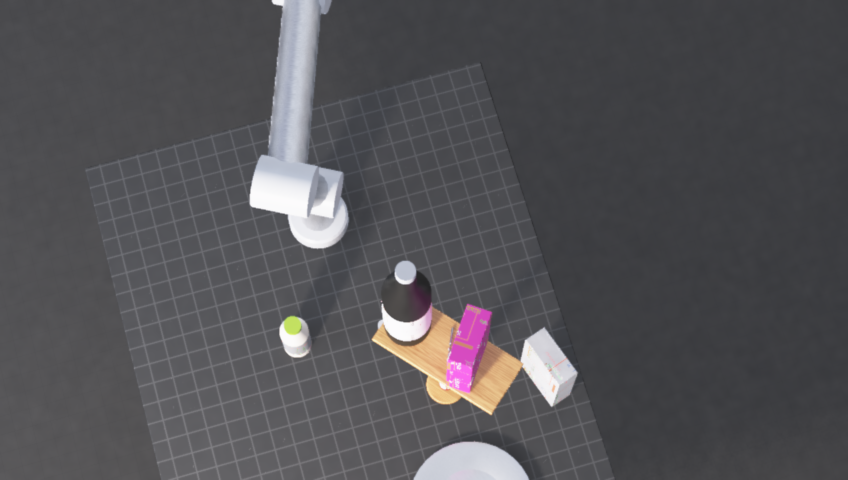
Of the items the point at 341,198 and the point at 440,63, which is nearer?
the point at 341,198

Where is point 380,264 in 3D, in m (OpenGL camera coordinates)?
(-0.077, -0.043, -3.075)

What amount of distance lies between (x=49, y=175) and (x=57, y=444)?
0.616m

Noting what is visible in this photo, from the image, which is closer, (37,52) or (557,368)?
(557,368)

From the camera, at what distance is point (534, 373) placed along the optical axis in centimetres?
296.0

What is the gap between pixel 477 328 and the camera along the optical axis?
2.600 meters

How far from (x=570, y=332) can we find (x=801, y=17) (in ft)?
3.069

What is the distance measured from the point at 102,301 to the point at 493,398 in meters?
1.363

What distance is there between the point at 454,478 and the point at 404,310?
485 millimetres

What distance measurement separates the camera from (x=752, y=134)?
3948mm

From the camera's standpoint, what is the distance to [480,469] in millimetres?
2961

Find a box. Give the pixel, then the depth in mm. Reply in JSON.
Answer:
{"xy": [548, 367], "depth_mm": 2845}

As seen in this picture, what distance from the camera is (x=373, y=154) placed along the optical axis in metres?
3.136

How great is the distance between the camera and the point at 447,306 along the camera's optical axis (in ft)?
10.012

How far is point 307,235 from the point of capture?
3.054 m

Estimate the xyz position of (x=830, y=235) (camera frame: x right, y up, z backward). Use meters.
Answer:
(0.906, 0.010, -3.876)

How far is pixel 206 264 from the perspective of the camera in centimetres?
307.5

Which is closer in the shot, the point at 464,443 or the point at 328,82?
the point at 464,443
